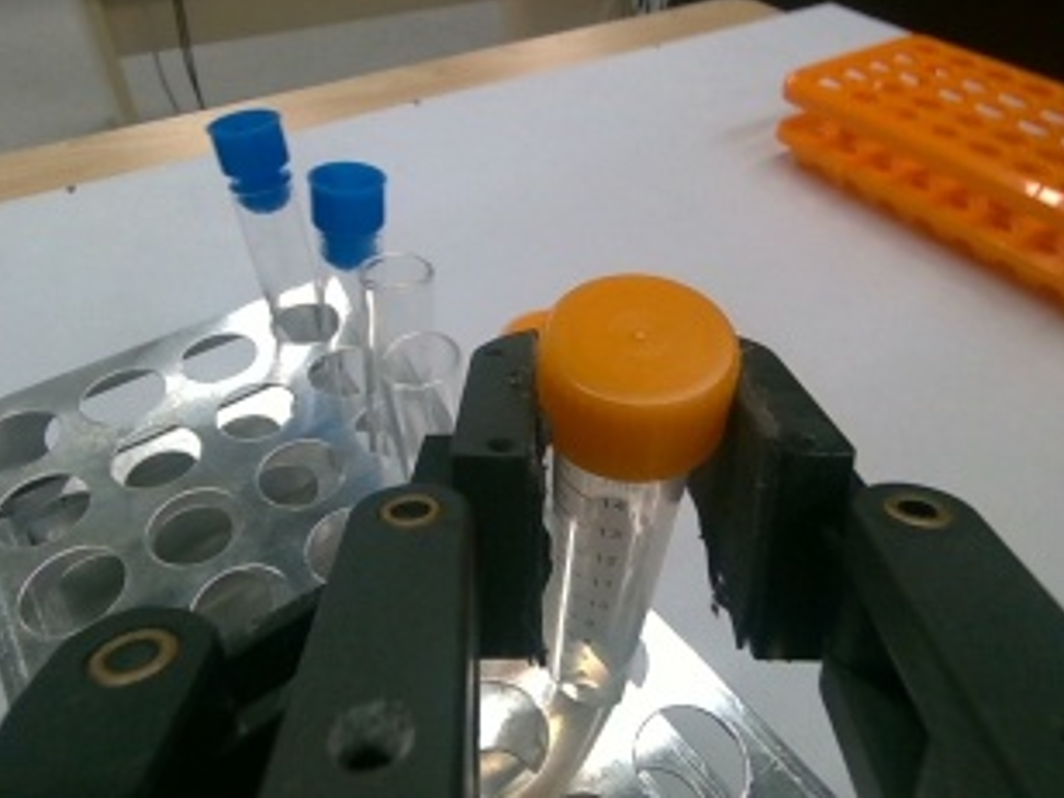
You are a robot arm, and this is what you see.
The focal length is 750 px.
Mirror this picture across its horizontal midline: is the blue cap near 347,184 now left or right of centre?
left

Of right or left, which half of the picture contains the blue cap near 347,184?
left

If both were the same real size, which would look smaller in the photo: the blue cap near 347,184 or the orange-capped tube near 637,340?
the blue cap

A curtain is raised over the photo from its bottom edge. Which of the blue cap near 347,184 or the orange-capped tube near 637,340 gets covered first?
the orange-capped tube

Which of the blue cap near 347,184 or the orange-capped tube near 637,340 sits with a smaller gap to the image's upper border?
the blue cap

